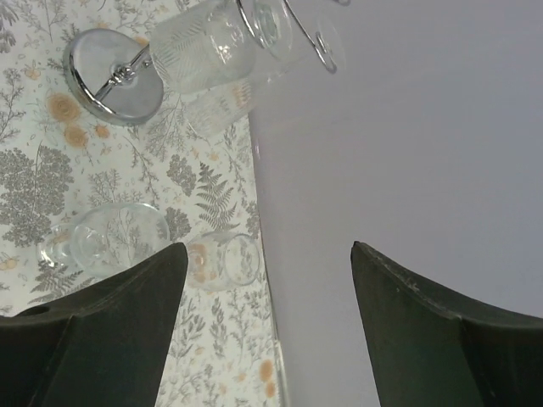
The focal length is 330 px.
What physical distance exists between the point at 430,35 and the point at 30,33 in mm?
570

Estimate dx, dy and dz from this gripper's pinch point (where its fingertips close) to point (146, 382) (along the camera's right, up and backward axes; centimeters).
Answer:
(-3.7, -3.5, 4.8)

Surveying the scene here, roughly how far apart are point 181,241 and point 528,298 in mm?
513

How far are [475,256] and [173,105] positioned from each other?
545 mm

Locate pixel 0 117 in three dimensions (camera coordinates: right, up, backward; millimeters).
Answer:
(-328, 108, -398)

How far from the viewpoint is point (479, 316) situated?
6.9 centimetres

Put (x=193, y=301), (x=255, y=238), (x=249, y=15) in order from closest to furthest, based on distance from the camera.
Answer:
(x=249, y=15)
(x=193, y=301)
(x=255, y=238)

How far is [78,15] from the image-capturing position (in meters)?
0.486

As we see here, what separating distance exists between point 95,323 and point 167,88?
0.582m

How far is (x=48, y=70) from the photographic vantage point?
445mm

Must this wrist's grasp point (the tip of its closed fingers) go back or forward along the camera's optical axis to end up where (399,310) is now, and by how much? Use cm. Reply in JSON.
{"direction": "back", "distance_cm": 5.5}

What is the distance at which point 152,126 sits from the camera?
0.551 metres

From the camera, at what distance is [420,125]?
0.525 meters

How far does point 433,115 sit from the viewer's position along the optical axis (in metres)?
0.513

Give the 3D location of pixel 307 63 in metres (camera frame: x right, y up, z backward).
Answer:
(0.071, 0.285, -0.656)

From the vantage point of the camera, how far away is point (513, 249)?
1.481 ft

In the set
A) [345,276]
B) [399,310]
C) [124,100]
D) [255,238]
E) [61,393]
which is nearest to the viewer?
[61,393]

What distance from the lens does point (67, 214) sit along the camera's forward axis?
0.437 meters

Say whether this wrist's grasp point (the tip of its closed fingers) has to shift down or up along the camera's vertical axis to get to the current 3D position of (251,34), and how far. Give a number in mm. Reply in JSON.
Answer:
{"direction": "up", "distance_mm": 155}

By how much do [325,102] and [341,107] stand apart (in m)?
0.038

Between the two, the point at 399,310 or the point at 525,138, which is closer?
the point at 399,310

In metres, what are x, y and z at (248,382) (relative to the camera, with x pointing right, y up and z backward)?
(-0.045, -0.331, -0.624)

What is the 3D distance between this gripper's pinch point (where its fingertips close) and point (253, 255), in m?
0.521

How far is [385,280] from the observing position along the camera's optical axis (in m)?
0.105

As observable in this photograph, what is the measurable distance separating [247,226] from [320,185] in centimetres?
17.0

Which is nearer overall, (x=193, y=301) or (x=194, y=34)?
(x=194, y=34)

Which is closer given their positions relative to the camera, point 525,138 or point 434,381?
point 434,381
